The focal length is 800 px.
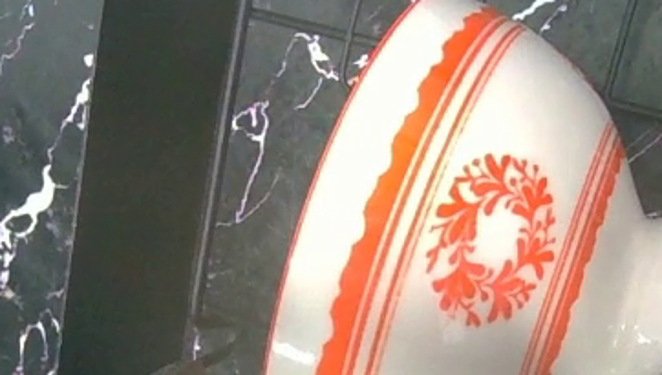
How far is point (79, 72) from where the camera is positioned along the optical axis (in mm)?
299

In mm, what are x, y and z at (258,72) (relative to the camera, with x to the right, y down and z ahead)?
(-22, -36, 261)

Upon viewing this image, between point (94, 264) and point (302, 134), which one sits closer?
point (94, 264)

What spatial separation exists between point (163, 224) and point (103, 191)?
0.082 ft

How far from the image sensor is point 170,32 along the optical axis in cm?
20.7

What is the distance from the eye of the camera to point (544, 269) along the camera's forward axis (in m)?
0.116

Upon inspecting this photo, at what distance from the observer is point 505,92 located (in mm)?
114

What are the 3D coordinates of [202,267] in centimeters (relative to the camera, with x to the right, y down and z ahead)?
(-3.8, 2.5, 24.6)

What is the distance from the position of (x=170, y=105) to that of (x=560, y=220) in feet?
0.413

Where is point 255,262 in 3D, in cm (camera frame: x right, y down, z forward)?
(-2.5, 2.5, 26.9)

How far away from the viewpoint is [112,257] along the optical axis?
215 mm

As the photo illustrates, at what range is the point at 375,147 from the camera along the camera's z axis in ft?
0.360

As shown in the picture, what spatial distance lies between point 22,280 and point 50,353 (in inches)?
1.20

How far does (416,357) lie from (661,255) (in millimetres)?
48

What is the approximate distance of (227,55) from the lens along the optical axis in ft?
0.741

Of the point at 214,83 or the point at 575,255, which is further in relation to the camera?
the point at 214,83

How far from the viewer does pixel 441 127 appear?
11.0 centimetres

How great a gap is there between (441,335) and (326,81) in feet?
0.482

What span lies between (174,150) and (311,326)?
0.388 ft

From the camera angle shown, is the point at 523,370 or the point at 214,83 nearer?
the point at 523,370

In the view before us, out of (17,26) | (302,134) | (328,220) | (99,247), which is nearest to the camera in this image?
(328,220)

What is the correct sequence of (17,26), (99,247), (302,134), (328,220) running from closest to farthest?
1. (328,220)
2. (99,247)
3. (302,134)
4. (17,26)

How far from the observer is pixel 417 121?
0.361 feet
